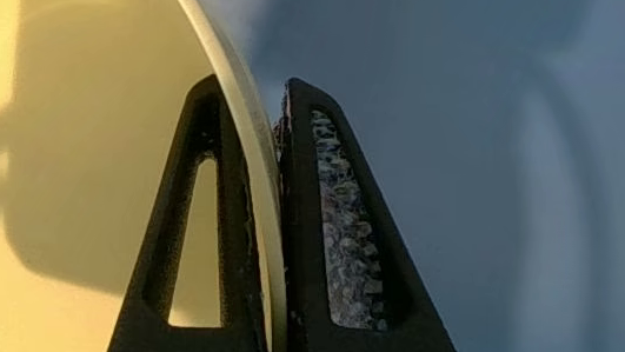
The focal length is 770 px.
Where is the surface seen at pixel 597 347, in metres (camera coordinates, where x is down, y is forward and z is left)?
(0.058, 0.286, -0.095)

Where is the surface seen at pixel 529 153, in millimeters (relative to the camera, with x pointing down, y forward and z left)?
(-8, 273, -71)

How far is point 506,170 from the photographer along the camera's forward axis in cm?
27.3

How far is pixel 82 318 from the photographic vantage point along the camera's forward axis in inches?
6.48

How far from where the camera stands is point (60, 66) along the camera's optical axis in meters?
0.15

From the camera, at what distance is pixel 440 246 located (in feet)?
0.90

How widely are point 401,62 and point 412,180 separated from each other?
0.04 m

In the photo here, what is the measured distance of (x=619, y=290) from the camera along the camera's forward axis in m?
0.28

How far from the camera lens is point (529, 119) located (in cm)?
27.3

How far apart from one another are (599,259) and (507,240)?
0.03 meters

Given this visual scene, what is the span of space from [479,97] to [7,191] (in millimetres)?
165

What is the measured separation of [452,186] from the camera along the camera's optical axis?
271 mm

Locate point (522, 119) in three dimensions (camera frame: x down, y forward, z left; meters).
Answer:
(-0.020, 0.272, -0.068)

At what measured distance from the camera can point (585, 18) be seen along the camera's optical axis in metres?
0.27

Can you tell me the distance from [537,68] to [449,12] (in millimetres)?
36

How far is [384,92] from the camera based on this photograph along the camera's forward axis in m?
0.26
